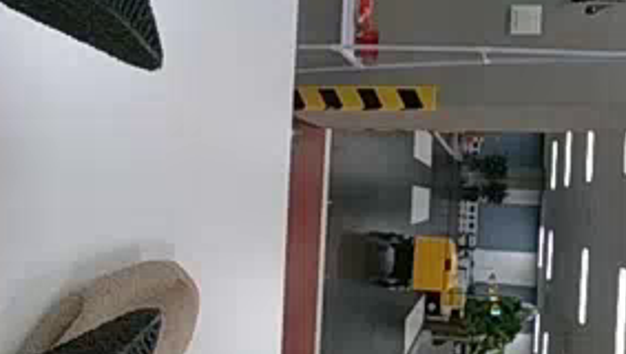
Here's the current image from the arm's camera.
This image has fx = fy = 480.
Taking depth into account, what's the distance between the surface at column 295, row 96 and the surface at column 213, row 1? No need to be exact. Approx. 1904 mm
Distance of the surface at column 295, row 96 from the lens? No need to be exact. Approx. 2339 mm
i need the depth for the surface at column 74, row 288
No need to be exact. Approx. 313 mm
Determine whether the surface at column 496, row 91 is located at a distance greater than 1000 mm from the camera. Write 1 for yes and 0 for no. 1
